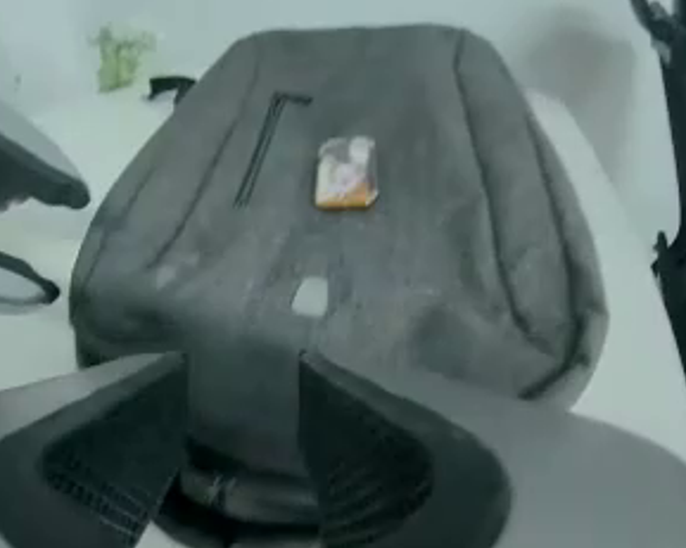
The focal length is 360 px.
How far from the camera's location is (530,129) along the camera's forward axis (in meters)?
0.259

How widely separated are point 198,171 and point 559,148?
382mm

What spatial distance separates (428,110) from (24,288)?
29.5 cm

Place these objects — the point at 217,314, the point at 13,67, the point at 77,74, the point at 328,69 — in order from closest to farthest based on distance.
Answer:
1. the point at 217,314
2. the point at 328,69
3. the point at 13,67
4. the point at 77,74

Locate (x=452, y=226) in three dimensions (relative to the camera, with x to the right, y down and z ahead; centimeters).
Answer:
(6.9, -2.8, 22.9)

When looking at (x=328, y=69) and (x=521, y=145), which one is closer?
(x=521, y=145)

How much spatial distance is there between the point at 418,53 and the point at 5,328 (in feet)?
1.434

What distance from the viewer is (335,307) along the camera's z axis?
20.2 centimetres

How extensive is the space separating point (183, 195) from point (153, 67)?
16.45 inches

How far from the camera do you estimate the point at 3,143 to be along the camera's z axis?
117 mm

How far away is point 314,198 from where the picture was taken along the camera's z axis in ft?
0.815

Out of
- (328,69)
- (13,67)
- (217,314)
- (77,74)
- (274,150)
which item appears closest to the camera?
(217,314)

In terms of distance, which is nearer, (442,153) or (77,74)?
(442,153)

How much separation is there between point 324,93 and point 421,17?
0.421 m

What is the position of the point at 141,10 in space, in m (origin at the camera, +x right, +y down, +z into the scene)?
(-0.440, -0.587, 0.573)

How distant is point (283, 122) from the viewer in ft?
0.964

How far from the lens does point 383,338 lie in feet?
0.622

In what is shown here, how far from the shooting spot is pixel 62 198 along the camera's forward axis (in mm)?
146

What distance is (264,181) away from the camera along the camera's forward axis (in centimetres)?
25.7

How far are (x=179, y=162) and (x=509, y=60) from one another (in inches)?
25.67

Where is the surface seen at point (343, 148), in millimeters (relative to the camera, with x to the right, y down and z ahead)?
(2, -96, 267)

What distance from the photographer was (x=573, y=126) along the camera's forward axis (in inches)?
16.10

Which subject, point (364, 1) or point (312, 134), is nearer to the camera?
point (312, 134)
